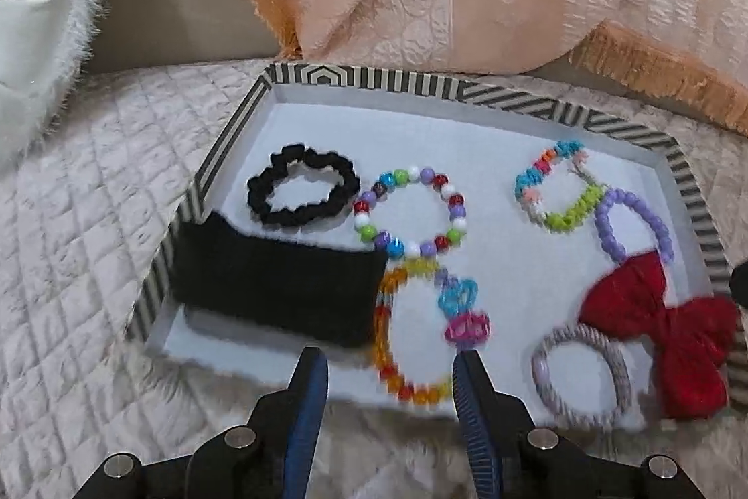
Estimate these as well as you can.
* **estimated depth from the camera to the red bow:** 184 mm
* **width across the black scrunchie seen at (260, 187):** 67 mm
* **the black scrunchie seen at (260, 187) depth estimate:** 243 mm
